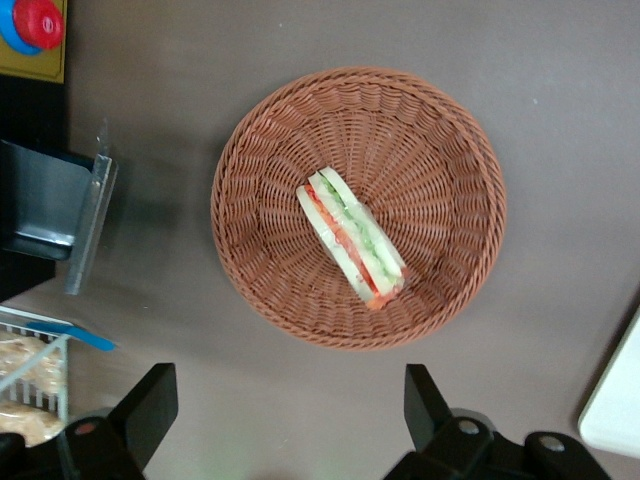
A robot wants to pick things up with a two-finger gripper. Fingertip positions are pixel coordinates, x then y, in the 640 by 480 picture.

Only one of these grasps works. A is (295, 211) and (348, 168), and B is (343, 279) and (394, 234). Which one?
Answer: B

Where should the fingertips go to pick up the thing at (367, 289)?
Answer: [[337, 274], [395, 232]]

